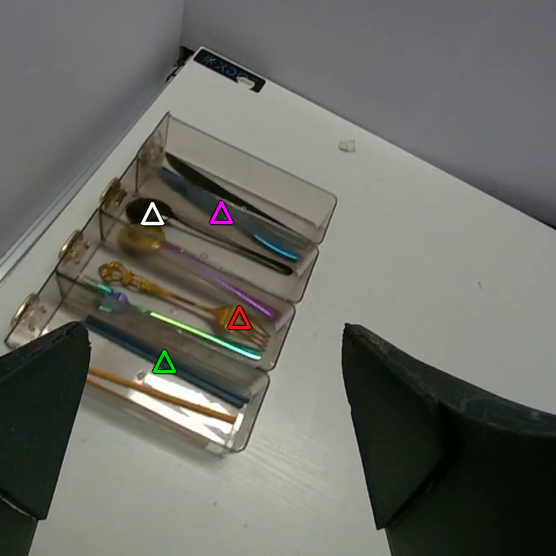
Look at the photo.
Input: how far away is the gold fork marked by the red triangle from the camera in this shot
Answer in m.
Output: 0.504 m.
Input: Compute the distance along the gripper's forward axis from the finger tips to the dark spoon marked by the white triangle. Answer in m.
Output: 0.319 m.
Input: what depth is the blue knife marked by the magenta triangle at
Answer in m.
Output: 0.562 m.
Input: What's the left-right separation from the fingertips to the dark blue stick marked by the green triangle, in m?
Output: 0.063 m left.
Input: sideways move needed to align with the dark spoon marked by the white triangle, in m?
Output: 0.088 m left.
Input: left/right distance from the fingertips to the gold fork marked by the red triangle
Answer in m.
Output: 0.014 m right.
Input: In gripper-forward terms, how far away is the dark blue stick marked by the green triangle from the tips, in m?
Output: 0.150 m.
